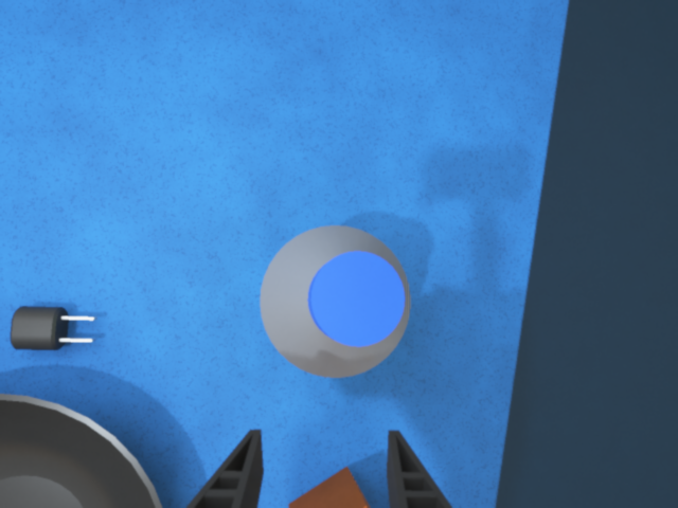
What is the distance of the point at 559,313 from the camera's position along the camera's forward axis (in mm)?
1247

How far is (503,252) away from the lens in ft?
1.13

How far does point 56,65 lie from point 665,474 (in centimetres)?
151.8

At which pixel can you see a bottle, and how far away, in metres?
(338, 301), 0.156 metres

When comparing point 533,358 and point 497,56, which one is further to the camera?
point 533,358

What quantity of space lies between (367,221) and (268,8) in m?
0.16

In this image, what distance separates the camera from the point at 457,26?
35.7 cm

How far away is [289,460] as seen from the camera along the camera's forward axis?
31.0 centimetres

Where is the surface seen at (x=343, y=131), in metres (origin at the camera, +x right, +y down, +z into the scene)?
(0.003, -0.083, 0.337)

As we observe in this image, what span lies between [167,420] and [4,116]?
213 mm

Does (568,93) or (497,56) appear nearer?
(497,56)

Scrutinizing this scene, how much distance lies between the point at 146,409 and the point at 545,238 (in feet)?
3.82

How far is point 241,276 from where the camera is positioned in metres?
0.32

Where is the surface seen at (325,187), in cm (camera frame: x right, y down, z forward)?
(-0.9, -4.4, 33.1)

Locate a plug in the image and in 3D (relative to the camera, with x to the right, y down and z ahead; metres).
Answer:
(41, 328), at (-0.167, 0.042, 0.279)

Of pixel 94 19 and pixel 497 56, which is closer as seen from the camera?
pixel 94 19

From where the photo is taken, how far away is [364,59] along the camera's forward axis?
1.130 feet

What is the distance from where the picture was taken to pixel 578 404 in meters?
1.23

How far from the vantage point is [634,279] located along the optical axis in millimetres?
1285
